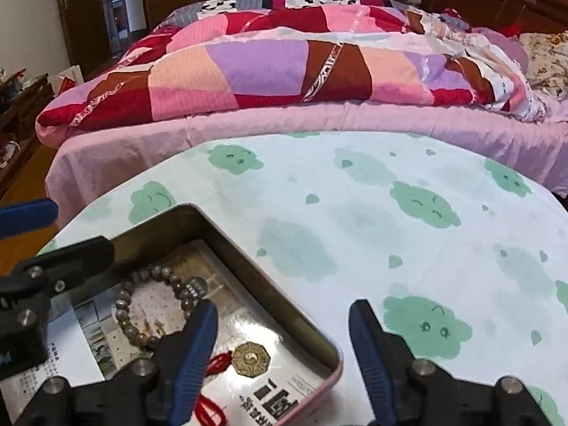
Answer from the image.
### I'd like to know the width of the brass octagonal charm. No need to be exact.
22 millimetres

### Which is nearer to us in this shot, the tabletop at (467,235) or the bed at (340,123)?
the tabletop

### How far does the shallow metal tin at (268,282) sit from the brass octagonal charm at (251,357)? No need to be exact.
50 millimetres

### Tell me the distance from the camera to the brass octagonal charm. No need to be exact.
174 millimetres

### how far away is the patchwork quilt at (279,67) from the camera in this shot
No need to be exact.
687 millimetres

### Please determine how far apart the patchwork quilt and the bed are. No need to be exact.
201 millimetres

